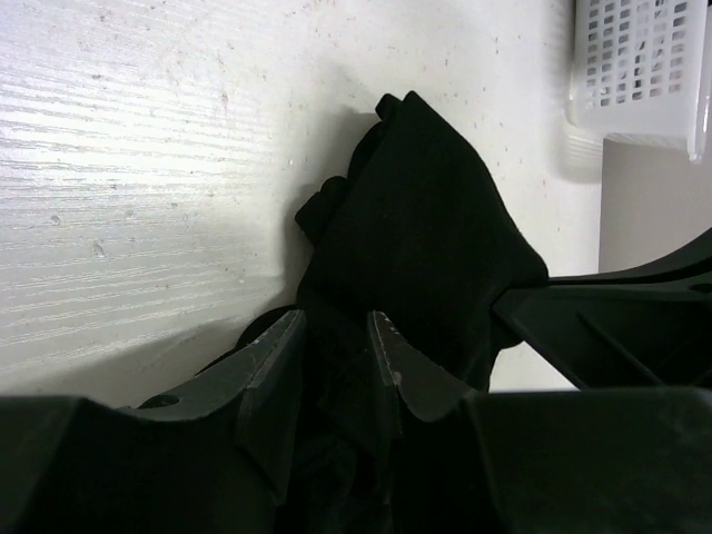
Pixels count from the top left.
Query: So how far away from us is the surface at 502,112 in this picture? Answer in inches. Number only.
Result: 12.7
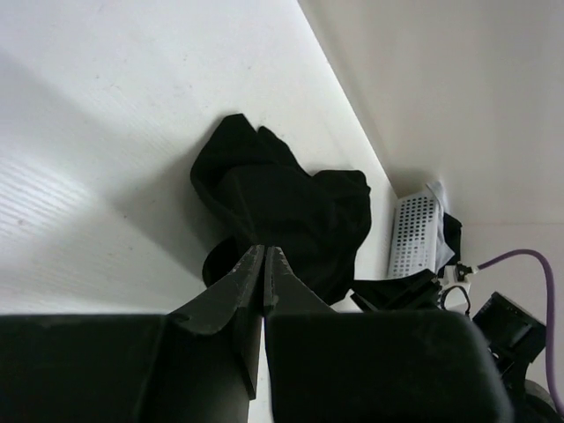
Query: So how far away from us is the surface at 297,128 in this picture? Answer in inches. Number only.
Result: 18.5
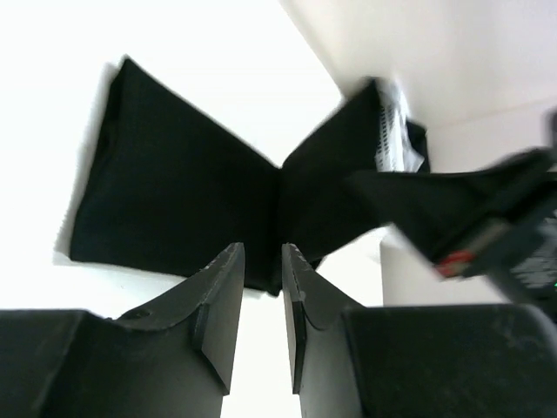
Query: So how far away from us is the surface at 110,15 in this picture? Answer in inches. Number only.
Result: 10.6
